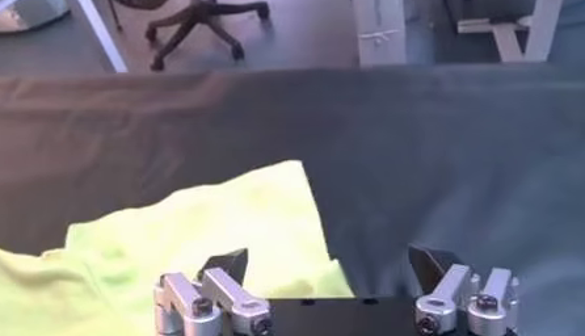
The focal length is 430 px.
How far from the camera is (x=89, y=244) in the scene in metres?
0.289

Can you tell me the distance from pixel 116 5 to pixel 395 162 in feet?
8.819

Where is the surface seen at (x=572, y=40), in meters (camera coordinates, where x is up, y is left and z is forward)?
(0.486, -1.066, 1.576)

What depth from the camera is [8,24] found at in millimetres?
2488

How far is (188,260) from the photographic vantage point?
0.930ft

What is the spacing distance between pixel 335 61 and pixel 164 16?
1049 millimetres

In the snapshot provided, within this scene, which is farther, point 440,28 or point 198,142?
point 440,28

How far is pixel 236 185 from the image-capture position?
0.991 ft

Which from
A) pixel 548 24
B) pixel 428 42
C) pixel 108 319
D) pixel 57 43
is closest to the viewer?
pixel 108 319

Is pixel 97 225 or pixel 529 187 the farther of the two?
pixel 97 225

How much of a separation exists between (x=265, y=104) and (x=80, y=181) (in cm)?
16.2

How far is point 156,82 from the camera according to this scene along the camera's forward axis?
0.430 m

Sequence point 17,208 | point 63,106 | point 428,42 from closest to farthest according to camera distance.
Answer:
point 17,208
point 63,106
point 428,42

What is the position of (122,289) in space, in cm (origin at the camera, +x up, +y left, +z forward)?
(-7.2, 10.1, 26.3)

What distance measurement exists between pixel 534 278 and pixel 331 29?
1.913 metres

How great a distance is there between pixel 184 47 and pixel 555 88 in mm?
2004

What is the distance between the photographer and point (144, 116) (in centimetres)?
39.6

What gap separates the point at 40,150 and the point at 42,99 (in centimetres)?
8.8

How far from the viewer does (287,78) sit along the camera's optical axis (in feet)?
1.280

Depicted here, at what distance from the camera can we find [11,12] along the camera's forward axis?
244.3 cm

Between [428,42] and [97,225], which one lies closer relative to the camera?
[97,225]

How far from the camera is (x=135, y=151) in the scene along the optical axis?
0.363 metres

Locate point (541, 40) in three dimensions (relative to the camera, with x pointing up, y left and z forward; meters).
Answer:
(0.366, -0.713, 1.193)
